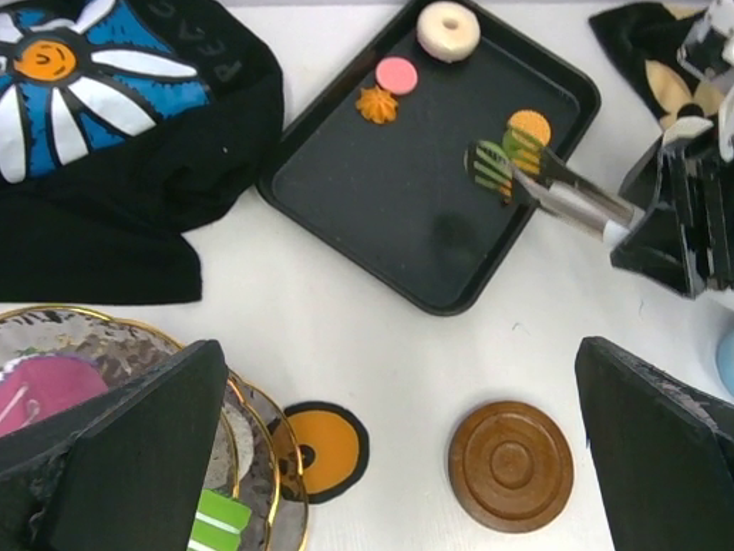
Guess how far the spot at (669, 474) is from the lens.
Approx. 9.4 cm.

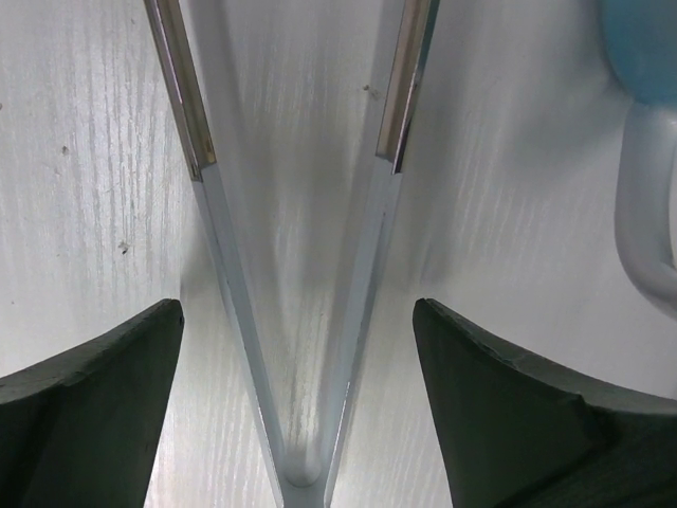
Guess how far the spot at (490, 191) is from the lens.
Approx. 15.0 cm.

